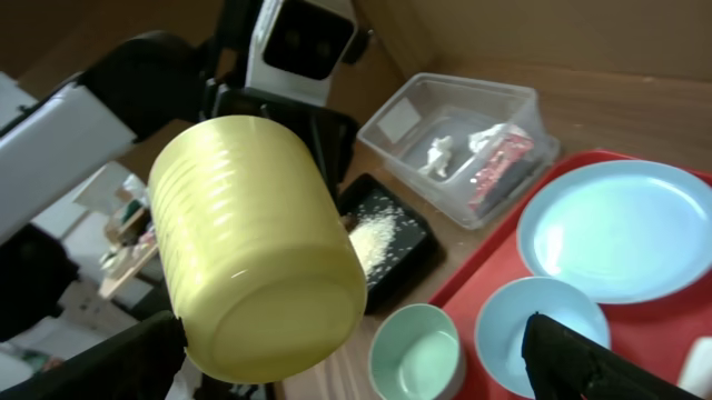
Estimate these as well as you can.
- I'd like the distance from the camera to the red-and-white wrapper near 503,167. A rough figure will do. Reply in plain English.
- Seen from the camera, the red-and-white wrapper near 503,167 lies at a depth of 501 mm.
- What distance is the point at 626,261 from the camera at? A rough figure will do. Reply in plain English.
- The point at 626,261 appears at a camera distance of 372 mm.
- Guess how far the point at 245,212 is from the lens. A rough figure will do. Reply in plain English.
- Measured from the camera, the point at 245,212 is 108 mm away.
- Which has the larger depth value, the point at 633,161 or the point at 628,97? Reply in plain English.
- Comparing the point at 628,97 and the point at 633,161, the more distant object is the point at 628,97.
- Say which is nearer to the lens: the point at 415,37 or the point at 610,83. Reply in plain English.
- Of the point at 415,37 and the point at 610,83, the lower depth value goes to the point at 610,83.
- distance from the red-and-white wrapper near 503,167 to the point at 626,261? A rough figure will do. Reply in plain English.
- Between the red-and-white wrapper near 503,167 and the point at 626,261, the distance is 186 mm.
